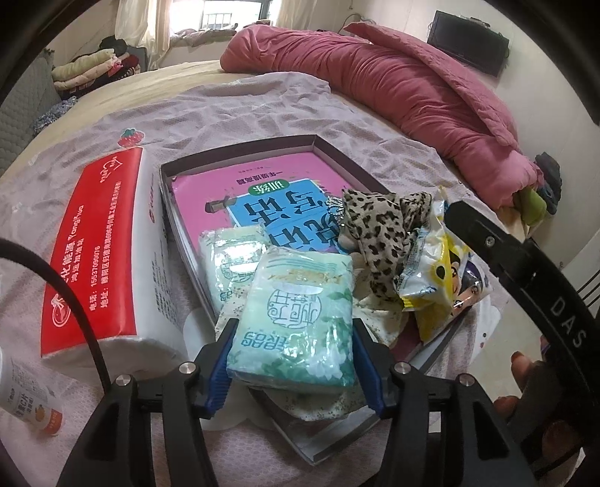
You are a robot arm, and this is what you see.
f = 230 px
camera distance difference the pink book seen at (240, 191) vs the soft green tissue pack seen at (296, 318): 0.149 m.
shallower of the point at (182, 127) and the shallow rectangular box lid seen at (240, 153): The shallow rectangular box lid seen at (240, 153).
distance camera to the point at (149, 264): 0.112 m.
